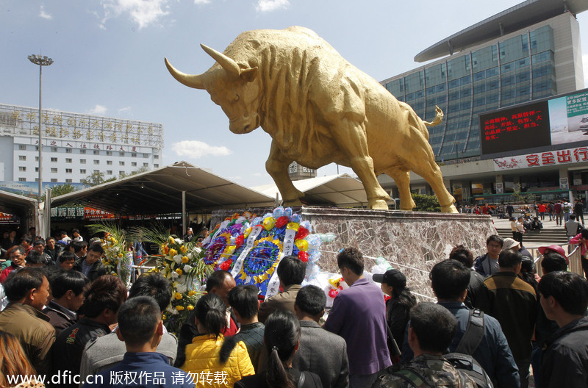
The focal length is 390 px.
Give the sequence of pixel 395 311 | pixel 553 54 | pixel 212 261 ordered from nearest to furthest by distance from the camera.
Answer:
pixel 395 311 → pixel 212 261 → pixel 553 54

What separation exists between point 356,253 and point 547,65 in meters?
53.0

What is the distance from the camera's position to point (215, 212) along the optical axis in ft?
23.7

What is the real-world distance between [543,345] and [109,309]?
245cm

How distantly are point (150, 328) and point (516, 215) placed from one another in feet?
82.3

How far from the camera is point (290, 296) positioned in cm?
280

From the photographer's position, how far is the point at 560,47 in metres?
44.6

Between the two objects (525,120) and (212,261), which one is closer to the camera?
(212,261)

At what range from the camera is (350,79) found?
6.43 m

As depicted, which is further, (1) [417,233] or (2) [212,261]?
(1) [417,233]

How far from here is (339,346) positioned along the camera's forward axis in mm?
2246

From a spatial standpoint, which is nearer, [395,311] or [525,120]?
[395,311]

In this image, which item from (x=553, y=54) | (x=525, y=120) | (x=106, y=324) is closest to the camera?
(x=106, y=324)

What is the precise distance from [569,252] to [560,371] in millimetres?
8333

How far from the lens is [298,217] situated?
16.5 ft

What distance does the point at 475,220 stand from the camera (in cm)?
884

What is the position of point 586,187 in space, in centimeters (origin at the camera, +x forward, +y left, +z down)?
(2934, -2221, -53)

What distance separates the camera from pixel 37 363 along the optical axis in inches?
88.0

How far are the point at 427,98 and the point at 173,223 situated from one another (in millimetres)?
47913

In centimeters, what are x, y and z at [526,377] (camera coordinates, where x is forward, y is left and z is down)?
(322, -194, 153)

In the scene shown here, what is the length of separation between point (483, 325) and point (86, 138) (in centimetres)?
6005

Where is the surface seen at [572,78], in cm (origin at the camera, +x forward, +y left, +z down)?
(4334, -3124, -1296)

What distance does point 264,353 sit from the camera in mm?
2064
